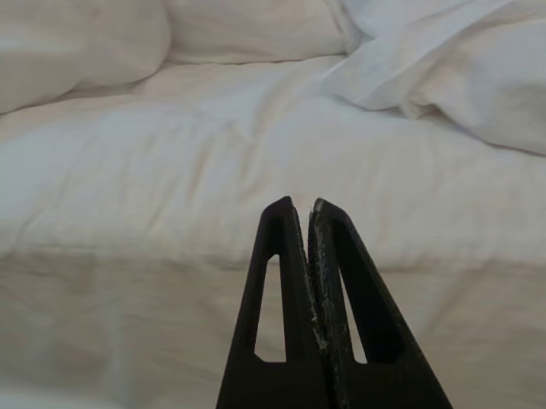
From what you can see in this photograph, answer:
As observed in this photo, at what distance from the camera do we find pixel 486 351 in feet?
1.261

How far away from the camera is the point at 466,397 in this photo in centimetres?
40.9

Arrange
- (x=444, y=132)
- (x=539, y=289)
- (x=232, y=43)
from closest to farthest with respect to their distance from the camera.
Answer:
(x=539, y=289) → (x=444, y=132) → (x=232, y=43)

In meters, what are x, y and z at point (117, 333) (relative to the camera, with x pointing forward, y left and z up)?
(0.422, 0.136, -0.112)

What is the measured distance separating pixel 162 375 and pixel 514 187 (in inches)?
13.32

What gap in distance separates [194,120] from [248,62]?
0.155m

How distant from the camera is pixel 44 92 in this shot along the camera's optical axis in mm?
481

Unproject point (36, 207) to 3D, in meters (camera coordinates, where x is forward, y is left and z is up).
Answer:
(0.396, 0.190, -0.002)

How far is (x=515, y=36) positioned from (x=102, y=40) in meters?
0.379

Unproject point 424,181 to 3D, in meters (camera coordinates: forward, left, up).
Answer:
(0.393, -0.120, 0.018)

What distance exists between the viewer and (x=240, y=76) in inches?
21.54

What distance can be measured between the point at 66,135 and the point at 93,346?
191mm

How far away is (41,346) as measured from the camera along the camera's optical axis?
0.447 m

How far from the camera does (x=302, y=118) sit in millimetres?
470

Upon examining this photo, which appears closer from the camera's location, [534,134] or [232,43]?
[534,134]

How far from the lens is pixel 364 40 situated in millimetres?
541

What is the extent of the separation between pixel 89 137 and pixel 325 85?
23.6 cm

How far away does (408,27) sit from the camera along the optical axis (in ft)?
1.446

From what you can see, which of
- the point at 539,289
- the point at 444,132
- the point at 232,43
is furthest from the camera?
the point at 232,43

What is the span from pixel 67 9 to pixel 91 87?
78 millimetres

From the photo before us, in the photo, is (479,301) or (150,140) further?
(150,140)

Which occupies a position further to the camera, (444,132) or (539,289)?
(444,132)

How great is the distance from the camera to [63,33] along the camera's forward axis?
472 millimetres
